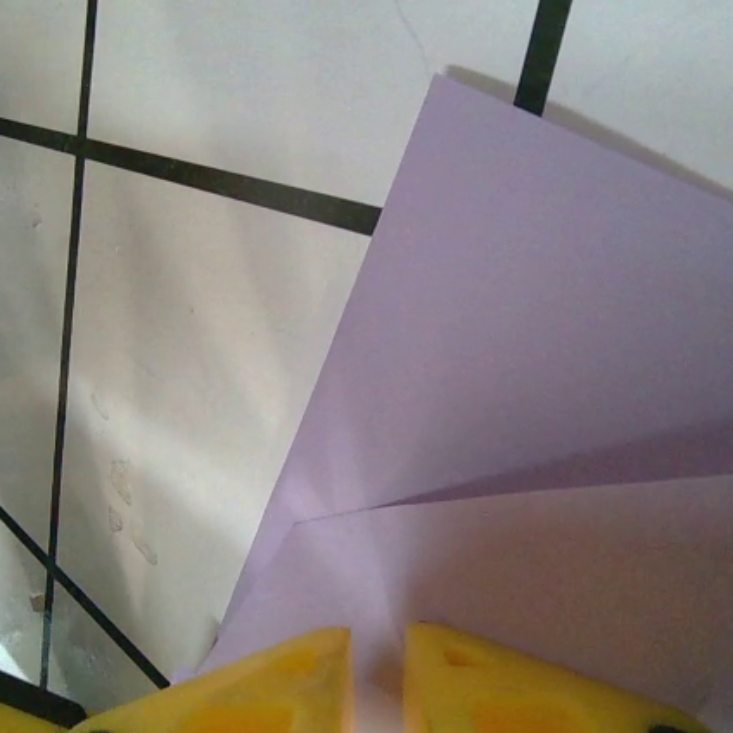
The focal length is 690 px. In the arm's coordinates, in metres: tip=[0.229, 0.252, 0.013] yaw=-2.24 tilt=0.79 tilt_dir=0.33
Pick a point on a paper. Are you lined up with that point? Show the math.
Paper: pixel (626, 367)
Where the gripper would land if lowered straight down: (398, 650)
Error right in the image ≈ 0.032 m
Error up in the image ≈ 0.040 m
Image right, in the arm's axes = (cos(yaw), sin(yaw)) = (cos(-2.24), sin(-2.24)) = (-0.620, -0.784)
Image up, in the arm's axes = (-sin(yaw), cos(yaw)) = (0.784, -0.620)
Move = error right × image right + error up × image up = 0.032 × (-0.620, -0.784) + 0.040 × (0.784, -0.620) = (0.012, -0.050) m
Goal = tip + move = (0.229, 0.252) + (0.012, -0.050) = (0.241, 0.202) m
Length of the move = √(0.012² + (-0.050)²) = 0.051 m
Lined up (within 0.02 m)? 0.051 ≥ 0.02, so no
